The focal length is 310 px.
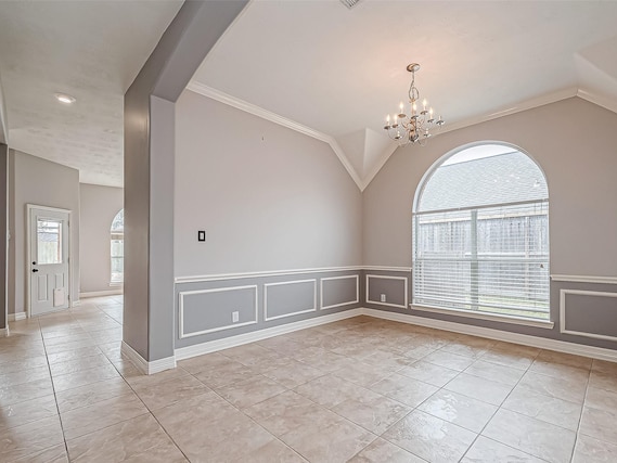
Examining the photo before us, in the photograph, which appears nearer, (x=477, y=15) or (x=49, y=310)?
(x=477, y=15)

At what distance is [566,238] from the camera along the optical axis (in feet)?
11.8

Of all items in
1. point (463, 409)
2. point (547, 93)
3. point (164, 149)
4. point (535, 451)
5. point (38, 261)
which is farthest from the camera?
point (38, 261)

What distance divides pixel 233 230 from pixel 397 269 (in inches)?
109

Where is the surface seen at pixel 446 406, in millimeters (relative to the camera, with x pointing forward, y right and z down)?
(2377, 1065, 1348)

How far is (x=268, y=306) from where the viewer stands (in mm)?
4189

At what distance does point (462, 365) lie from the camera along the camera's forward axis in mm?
3165

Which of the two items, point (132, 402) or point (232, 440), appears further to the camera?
point (132, 402)

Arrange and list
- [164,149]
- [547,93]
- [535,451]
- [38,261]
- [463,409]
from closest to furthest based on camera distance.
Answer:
[535,451] → [463,409] → [164,149] → [547,93] → [38,261]

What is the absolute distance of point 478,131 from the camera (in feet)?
14.1

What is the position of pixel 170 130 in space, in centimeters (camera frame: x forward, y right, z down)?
(312, -138, -102)

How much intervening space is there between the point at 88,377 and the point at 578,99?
5933mm

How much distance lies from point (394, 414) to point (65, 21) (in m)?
3.94

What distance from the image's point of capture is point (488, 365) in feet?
10.4

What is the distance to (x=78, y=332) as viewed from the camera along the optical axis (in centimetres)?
453

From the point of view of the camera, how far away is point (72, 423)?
216 cm

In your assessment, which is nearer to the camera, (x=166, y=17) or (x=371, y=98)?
(x=166, y=17)

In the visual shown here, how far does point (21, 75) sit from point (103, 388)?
3206 millimetres

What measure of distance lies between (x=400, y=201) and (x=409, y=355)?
2502 mm

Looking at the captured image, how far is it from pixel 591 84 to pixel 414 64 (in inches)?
75.4

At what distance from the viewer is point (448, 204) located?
4.65 m

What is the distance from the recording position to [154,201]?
3.00 m

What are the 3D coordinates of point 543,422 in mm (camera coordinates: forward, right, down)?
(2155, 1654, 1340)
